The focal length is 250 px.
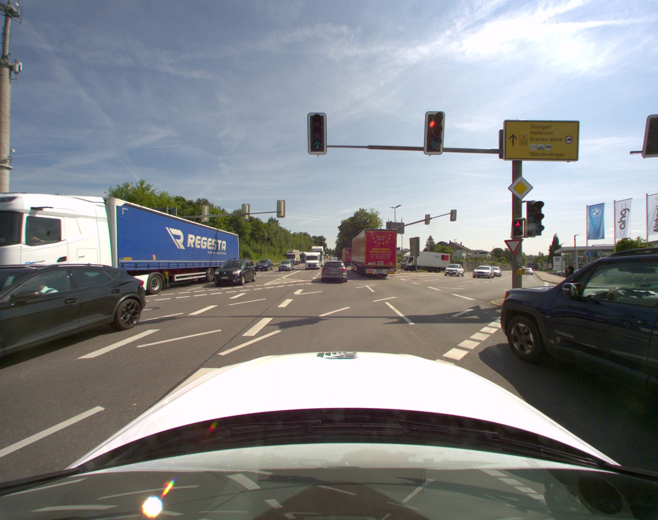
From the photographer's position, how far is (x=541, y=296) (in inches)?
139

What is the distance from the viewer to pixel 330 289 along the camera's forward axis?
12395 millimetres

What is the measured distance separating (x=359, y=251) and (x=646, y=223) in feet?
84.5

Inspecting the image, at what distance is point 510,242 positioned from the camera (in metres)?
8.46

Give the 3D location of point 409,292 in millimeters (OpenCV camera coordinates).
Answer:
(3582, 1575, 11567)

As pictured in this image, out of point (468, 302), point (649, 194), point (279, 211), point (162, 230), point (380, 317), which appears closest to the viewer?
point (380, 317)

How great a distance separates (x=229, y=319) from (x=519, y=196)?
9835 mm

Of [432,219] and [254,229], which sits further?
[254,229]

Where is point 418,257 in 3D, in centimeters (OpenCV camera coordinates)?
(1504, -27, 4358)

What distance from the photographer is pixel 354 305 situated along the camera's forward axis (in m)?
8.19

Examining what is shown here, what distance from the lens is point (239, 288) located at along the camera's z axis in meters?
13.4

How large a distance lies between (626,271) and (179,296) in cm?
1311

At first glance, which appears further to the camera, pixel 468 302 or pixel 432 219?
pixel 432 219

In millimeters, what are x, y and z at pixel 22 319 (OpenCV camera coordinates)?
(-4821, 935, 3811)

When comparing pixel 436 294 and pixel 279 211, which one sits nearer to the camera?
pixel 436 294

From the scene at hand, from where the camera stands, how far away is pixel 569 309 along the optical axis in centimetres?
299

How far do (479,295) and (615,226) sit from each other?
82.0 feet

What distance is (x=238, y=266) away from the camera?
18065mm

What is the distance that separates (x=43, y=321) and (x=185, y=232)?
1158 cm

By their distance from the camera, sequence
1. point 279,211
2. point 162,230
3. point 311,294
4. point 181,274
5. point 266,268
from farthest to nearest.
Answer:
point 266,268 → point 279,211 → point 181,274 → point 162,230 → point 311,294

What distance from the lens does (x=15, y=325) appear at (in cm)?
359

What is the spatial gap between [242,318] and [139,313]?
7.98 ft

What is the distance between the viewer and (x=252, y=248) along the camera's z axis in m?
73.2
